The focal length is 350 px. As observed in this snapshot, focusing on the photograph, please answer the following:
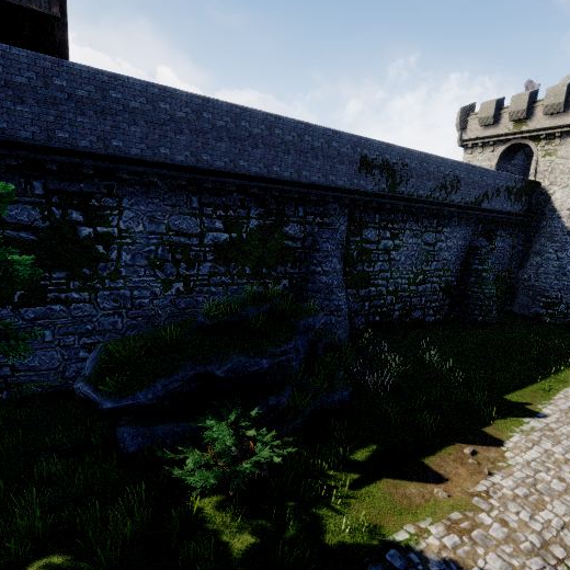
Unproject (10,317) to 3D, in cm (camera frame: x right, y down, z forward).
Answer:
(-903, 107, 1207)

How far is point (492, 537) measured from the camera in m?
6.89

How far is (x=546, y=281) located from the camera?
2532 cm

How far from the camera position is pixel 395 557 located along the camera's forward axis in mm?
6413

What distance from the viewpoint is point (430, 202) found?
66.5 ft

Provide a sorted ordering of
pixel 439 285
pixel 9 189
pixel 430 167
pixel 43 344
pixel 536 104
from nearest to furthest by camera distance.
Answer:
1. pixel 9 189
2. pixel 43 344
3. pixel 430 167
4. pixel 439 285
5. pixel 536 104

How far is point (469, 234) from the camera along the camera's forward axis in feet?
77.5

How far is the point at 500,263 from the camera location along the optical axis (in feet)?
86.4

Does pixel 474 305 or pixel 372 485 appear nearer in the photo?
pixel 372 485

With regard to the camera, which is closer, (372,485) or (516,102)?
(372,485)

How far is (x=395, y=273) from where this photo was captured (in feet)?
68.1

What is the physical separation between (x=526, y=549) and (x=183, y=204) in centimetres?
1415

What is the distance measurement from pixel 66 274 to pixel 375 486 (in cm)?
1185

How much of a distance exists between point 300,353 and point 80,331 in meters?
8.10

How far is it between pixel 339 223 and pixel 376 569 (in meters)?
14.4

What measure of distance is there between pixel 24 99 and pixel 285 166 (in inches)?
351

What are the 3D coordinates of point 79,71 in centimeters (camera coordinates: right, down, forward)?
(-632, -659, 1121)

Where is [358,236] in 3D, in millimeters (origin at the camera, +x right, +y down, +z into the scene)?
(4036, -2634, 18744)

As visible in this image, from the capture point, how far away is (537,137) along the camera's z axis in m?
26.2

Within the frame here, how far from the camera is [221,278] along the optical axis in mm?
15422

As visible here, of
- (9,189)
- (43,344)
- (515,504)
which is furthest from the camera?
(43,344)

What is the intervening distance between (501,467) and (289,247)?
11.6 meters
